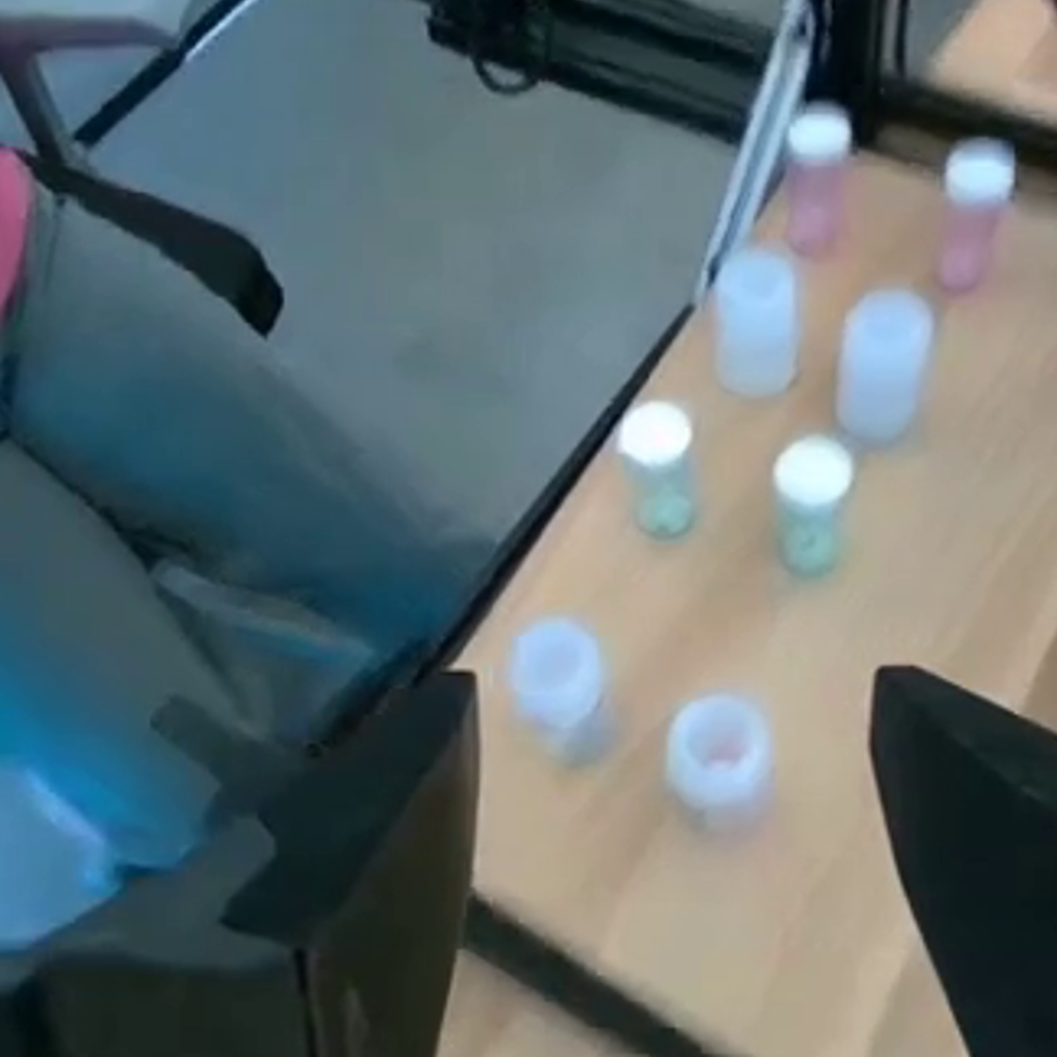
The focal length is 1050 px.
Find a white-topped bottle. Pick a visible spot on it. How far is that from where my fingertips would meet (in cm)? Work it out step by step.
Where the fingertips would meet: pixel (705, 718), depth ≈ 10.9 cm
White-topped bottle: pixel (761, 282), depth ≈ 42.2 cm
Forward = object depth − fingertip depth = 42.2 − 10.9 = 31.3 cm
Right of the fingertips ≈ 5.3 cm
Down from the fingertips ≈ -12.3 cm
Straight-line distance = √(forward² + right² + down²) = √(31.3² + 5.3² + (-12.3)²) = 34.0 cm
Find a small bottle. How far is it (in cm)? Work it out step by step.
Location: (983, 164)
Opposite edges: (971, 287), (981, 140)
Size in pixels = √((981 − 971)² + (287 − 140)²) = 147 px
Physical size ≈ 6.4 cm
Depth = focal length × physical size ÷ size in pixels = 1050 × 6.4 ÷ 147 = 45.7 cm
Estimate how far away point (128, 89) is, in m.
2.237
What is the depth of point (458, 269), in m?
1.815
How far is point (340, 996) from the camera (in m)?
0.062
